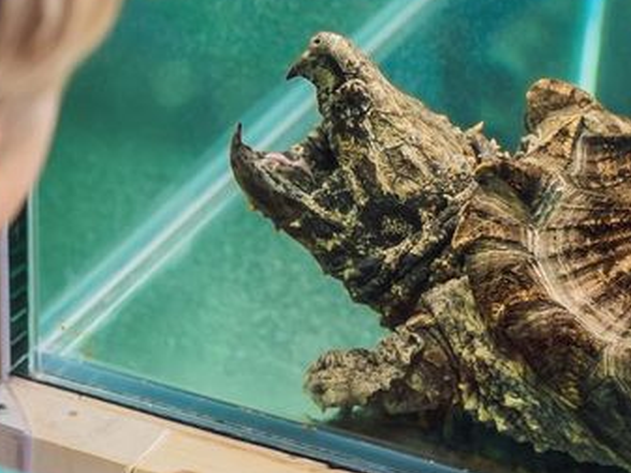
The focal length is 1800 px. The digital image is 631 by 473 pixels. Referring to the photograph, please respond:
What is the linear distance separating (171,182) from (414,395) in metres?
0.22

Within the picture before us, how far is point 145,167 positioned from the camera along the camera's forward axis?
119 cm

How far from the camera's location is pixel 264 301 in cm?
122

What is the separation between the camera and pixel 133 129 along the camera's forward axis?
1167 millimetres

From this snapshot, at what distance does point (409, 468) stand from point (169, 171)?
0.26 metres

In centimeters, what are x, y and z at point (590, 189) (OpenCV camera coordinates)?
(17, -3, 111)

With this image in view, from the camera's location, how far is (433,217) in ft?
3.79

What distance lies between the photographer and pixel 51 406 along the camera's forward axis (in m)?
1.18

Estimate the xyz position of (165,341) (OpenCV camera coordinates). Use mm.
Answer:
(-100, 70, 1204)

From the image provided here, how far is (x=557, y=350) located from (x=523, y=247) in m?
0.08

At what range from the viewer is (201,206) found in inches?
48.3

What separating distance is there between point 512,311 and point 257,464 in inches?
8.0

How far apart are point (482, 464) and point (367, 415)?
0.08m

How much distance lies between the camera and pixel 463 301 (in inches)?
43.9

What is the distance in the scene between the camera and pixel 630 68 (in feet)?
3.91

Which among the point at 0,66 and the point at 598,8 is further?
the point at 598,8

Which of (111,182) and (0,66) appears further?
(111,182)

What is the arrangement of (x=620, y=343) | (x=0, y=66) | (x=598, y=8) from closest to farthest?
(x=0, y=66) < (x=620, y=343) < (x=598, y=8)

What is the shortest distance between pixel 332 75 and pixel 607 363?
0.25m

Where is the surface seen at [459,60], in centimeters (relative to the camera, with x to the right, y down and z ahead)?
(9, -11, 117)

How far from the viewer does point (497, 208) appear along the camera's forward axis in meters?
1.09

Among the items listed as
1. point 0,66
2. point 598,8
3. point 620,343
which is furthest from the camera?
point 598,8

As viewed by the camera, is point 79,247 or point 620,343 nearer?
point 620,343
